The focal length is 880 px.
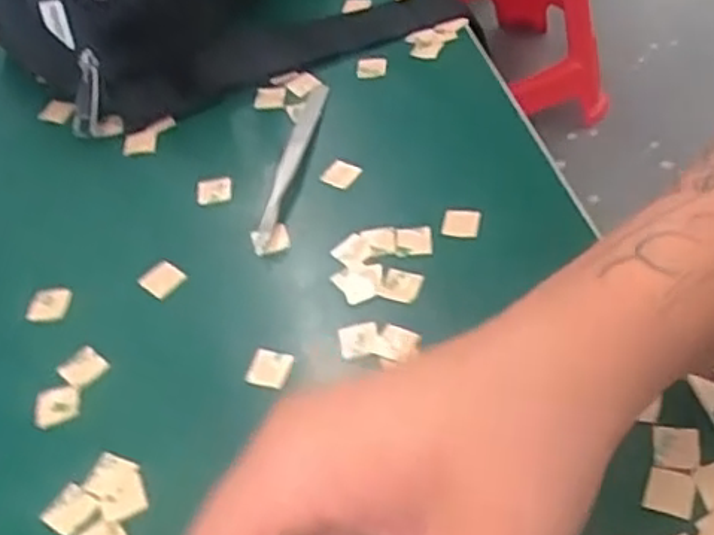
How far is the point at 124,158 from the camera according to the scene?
0.471m

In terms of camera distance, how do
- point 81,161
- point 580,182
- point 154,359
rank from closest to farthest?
point 154,359 < point 81,161 < point 580,182

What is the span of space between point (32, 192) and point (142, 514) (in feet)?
0.657

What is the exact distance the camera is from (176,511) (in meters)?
0.329

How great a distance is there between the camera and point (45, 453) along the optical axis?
359mm

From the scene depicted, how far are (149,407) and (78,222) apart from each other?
4.69 inches

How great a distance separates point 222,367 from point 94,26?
0.712 feet

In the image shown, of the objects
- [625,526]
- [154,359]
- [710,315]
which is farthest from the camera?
[154,359]

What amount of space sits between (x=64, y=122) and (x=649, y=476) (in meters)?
0.354

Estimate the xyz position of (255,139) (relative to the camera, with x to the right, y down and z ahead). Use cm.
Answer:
(-5.2, -6.7, 46.4)

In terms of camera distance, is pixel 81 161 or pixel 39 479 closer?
pixel 39 479

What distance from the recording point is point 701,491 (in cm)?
29.4

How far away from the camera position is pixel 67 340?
0.395 m

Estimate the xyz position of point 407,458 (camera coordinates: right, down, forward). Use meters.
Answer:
(0.013, 0.046, 0.218)

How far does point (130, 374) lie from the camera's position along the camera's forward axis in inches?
14.88

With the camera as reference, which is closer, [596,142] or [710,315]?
[710,315]

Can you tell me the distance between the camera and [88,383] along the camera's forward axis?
37.8cm

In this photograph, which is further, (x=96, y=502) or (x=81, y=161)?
(x=81, y=161)

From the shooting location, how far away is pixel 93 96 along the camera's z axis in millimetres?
482

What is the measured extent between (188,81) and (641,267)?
0.312 meters

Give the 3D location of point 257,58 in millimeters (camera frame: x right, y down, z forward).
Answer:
(-55, -117, 496)

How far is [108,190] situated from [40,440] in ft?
0.450

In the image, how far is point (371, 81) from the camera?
48.1 cm
